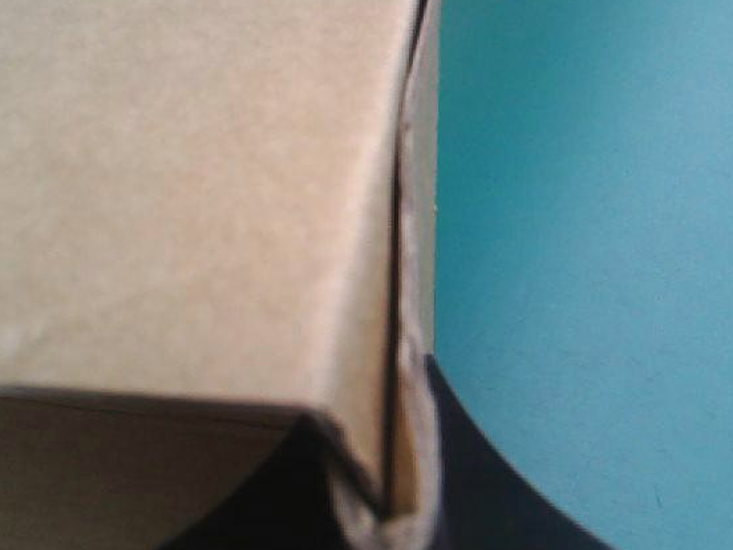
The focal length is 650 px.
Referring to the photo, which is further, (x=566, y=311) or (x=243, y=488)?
(x=566, y=311)

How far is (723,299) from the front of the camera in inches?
10.20

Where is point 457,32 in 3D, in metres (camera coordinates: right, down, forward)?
(0.053, -0.140, 0.371)

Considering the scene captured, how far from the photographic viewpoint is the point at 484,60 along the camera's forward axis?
35.5 centimetres

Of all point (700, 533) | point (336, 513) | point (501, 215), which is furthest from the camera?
point (501, 215)

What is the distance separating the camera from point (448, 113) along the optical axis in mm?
338

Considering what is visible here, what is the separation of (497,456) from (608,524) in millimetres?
164

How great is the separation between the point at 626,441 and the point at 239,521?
0.659ft

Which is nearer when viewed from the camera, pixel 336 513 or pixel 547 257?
pixel 336 513

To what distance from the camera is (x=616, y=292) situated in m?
0.27

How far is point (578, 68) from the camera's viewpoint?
33.8 cm

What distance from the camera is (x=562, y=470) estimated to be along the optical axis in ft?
0.78

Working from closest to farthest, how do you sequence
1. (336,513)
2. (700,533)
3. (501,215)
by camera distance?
(336,513), (700,533), (501,215)

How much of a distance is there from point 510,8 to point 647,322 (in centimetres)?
21.0

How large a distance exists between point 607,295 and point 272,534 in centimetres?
22.8

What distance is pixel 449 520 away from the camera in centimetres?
7.2

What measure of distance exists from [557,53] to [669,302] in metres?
0.16

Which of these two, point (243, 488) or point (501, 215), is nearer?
point (243, 488)

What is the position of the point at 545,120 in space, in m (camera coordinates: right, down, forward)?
(0.090, -0.078, 0.324)

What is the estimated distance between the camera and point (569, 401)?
249 millimetres

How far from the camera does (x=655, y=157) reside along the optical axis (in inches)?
11.80

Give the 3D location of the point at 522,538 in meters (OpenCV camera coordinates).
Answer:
(0.016, 0.026, 0.068)

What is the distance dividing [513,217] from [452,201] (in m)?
0.03
